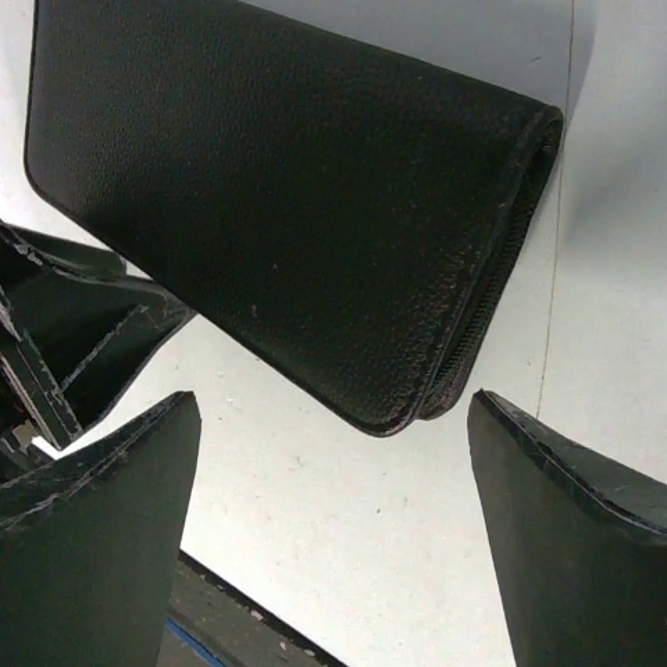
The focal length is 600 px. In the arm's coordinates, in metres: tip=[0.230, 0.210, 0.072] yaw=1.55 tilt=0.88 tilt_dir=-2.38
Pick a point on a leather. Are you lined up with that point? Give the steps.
Leather: at (307, 174)
Going straight down, the gripper lands at: (402, 371)
Error right in the picture ~ -0.036 m
Error up in the picture ~ 0.053 m
Picture right, in the arm's axes = (cos(yaw), sin(yaw)) = (cos(1.55), sin(1.55)) = (0.021, 1.000)
Picture up, in the arm's axes = (-sin(yaw), cos(yaw)) = (-1.000, 0.021)
Move = error right * picture right + error up * picture up = -0.036 * (0.021, 1.000) + 0.053 * (-1.000, 0.021) = (-0.054, -0.035) m
Target = tip + move = (0.230, 0.210) + (-0.054, -0.035) = (0.176, 0.175) m
Length of the move = sqrt((-0.054)**2 + (-0.035)**2) = 0.064 m
Lined up (within 0.02 m)? 0.064 >= 0.02, so no
